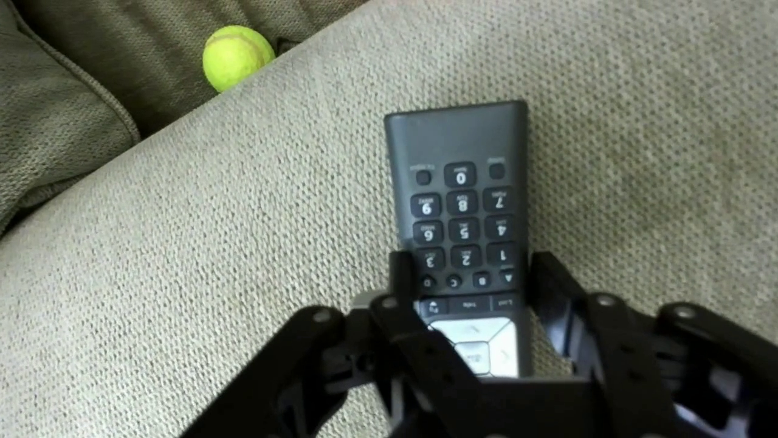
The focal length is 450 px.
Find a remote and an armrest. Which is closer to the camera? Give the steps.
Remote: at (461, 201), depth ≈ 15.3 cm
Armrest: at (255, 213), depth ≈ 19.9 cm
Compare the depths: 15.3 < 19.9
Answer: remote
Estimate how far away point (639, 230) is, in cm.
17.1
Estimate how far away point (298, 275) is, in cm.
19.0
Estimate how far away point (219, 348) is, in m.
0.198
